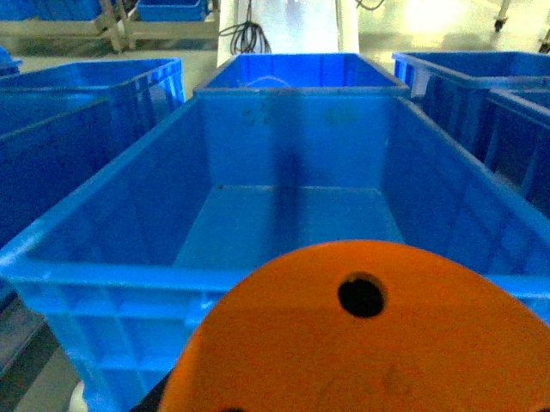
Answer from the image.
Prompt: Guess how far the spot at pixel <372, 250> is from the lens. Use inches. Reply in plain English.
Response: The depth is 3.3 inches.

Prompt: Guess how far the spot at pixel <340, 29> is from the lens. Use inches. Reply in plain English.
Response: The depth is 45.1 inches.

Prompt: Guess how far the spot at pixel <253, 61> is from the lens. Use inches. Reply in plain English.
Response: The depth is 36.8 inches.

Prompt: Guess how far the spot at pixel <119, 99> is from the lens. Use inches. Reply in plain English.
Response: The depth is 23.9 inches.

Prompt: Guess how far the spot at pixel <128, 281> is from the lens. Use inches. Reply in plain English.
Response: The depth is 6.7 inches.

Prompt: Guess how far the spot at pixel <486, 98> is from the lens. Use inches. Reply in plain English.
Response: The depth is 21.1 inches.

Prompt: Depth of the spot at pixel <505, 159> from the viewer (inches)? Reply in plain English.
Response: About 19.9 inches from the camera.

